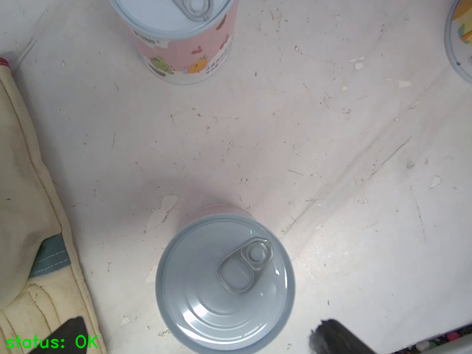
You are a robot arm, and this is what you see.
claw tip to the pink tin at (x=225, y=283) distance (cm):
3.7
